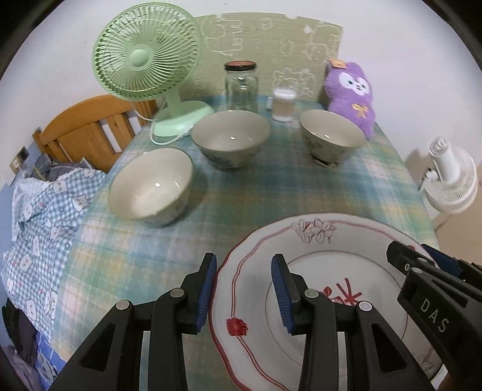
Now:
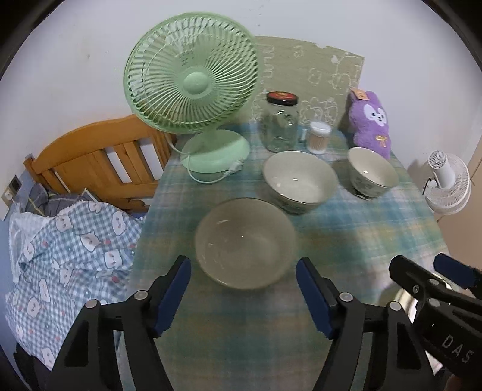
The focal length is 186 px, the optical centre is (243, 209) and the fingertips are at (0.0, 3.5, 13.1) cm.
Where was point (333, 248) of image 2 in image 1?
[259, 209]
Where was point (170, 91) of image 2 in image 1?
[121, 66]
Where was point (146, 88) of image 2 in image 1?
[105, 65]
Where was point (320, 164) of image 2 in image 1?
[261, 120]
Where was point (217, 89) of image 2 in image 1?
[156, 61]
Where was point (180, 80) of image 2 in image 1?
[128, 56]
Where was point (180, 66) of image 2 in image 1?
[130, 46]
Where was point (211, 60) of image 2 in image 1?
[151, 39]
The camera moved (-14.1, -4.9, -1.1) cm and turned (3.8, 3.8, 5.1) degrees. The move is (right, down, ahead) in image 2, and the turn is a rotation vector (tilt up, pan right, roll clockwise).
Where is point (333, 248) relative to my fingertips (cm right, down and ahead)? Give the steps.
Same point in image 1: (259, 209)
Lens distortion: too large to triangulate
Depth by eye ≈ 27.5 cm
Right of the camera ≈ 14.9 cm
Down from the camera ≈ 6.4 cm
From the fingertips = (right, down, depth) - fingertips = (14.9, 6.4, 27.5) - (0.0, 3.5, 13.1) = (14.9, 2.9, 14.4) cm
Between the fingers? no
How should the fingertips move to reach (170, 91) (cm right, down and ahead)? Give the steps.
Same point in image 1: (121, 66)
Lens distortion: too large to triangulate
Depth by eye ≈ 20.8 cm
Right of the camera ≈ -10.3 cm
Down from the camera ≈ -16.6 cm
From the fingertips = (right, down, depth) - fingertips = (-10.3, -16.6, 20.8) - (0.0, 3.5, 13.1) = (-10.3, -20.1, 7.7) cm
Between the fingers? no
